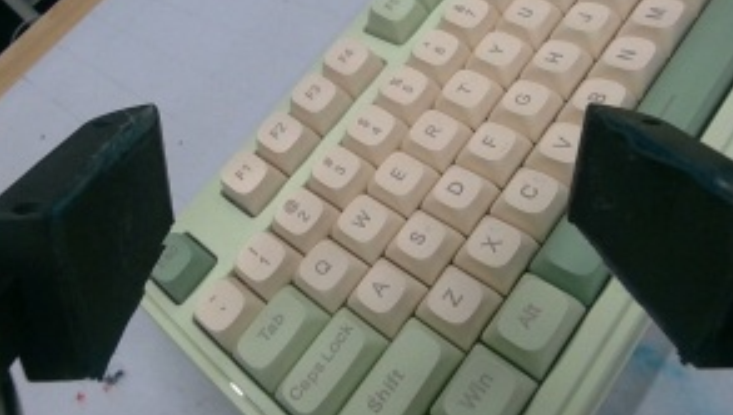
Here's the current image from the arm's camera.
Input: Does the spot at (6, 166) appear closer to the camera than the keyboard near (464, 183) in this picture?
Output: no
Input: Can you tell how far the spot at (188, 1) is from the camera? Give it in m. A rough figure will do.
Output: 0.32 m
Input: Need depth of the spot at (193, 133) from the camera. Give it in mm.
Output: 262 mm
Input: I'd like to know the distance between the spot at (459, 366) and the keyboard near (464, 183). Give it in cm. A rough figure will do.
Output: 5 cm
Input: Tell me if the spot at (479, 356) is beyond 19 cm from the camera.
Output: no
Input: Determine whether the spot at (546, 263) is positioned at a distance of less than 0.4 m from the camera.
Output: yes
